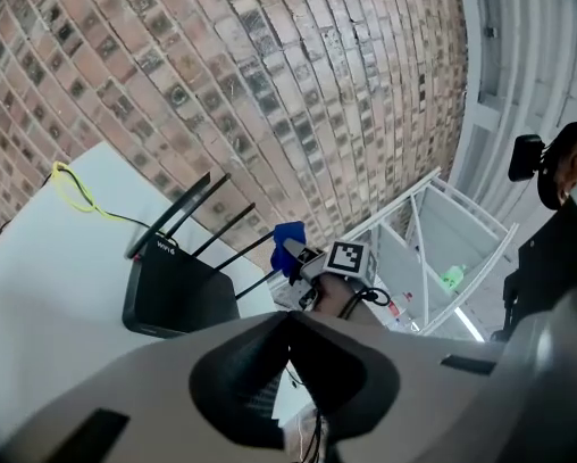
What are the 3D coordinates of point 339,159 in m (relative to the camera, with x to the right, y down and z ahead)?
(0.192, -0.272, 0.607)

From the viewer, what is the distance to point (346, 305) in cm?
25.5

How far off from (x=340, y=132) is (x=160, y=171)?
1.889ft

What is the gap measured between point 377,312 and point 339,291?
826mm

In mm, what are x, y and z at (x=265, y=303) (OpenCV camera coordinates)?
(-96, 296, 679)

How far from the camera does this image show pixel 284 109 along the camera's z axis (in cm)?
41.8

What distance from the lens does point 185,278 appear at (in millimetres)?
303

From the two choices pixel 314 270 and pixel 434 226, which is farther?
pixel 434 226

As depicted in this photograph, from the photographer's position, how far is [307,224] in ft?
2.572

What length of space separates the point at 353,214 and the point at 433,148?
67.7 centimetres

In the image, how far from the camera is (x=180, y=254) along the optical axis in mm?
324

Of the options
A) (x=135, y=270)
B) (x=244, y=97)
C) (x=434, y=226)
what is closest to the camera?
(x=135, y=270)

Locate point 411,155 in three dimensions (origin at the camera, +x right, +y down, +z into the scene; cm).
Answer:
(66.4, -40.6, 75.6)

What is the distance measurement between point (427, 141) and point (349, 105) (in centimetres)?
64.4

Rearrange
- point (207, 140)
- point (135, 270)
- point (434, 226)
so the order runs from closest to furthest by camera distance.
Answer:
point (135, 270) → point (207, 140) → point (434, 226)

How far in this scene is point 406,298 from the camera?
0.838 m

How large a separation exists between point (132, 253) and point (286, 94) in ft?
1.668

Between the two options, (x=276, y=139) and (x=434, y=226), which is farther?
(x=434, y=226)

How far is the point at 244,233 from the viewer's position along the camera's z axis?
669 mm

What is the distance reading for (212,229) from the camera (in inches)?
23.36

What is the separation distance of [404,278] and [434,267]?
2.118 feet

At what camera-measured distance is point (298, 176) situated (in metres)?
0.590

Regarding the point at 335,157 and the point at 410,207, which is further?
the point at 410,207
